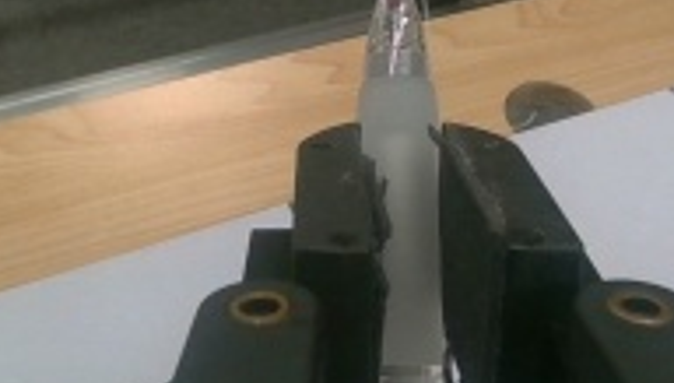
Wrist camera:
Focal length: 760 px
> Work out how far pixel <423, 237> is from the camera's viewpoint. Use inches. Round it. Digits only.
4
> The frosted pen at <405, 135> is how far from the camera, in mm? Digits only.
102
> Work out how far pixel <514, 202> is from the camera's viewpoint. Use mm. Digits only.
86
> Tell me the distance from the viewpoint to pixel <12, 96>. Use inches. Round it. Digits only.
48
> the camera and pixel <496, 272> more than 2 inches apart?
yes
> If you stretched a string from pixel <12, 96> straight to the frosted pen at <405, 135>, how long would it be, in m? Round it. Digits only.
1.26
